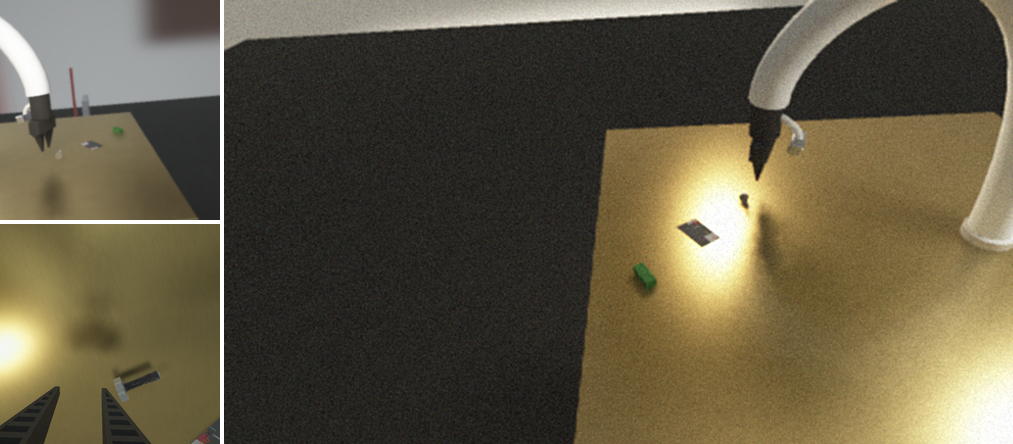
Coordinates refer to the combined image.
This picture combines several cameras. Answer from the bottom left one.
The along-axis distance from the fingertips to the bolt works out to 32 mm.
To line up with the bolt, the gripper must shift right.
